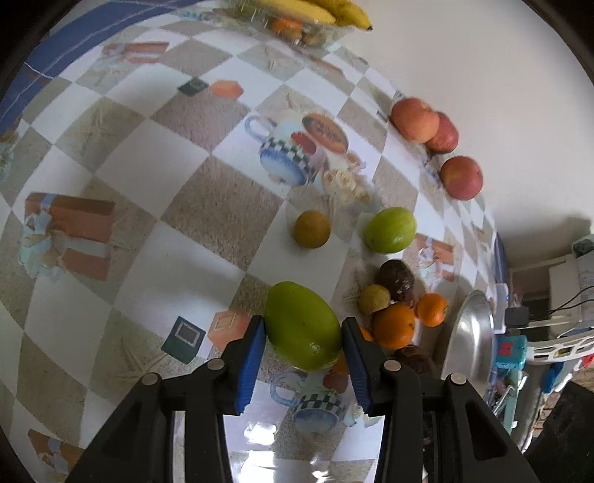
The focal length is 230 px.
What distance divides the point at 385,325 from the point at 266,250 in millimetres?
108

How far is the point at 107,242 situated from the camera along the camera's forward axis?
0.102 m

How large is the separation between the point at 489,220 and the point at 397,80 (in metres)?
0.384

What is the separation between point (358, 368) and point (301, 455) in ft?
0.412

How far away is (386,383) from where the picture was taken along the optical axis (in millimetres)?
71

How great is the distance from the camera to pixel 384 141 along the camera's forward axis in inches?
9.29

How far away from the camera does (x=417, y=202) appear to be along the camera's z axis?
244 millimetres

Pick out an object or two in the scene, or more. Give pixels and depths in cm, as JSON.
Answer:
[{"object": "green mango", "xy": [303, 330], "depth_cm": 10.5}, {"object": "checked tablecloth", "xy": [123, 156], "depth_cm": 11.0}]

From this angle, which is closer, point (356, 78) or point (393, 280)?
point (393, 280)

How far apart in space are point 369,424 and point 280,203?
0.214 metres

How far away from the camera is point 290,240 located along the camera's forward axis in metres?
0.162

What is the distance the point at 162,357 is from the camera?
109 mm

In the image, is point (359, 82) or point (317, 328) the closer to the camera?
point (317, 328)

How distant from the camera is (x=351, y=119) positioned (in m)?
0.216

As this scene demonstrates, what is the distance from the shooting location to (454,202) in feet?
1.052

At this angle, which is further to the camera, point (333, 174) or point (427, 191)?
point (427, 191)

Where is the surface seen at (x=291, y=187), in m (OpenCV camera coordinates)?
(-0.008, -0.057, 0.171)

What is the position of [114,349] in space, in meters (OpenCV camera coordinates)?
(-0.111, 0.052, 0.094)
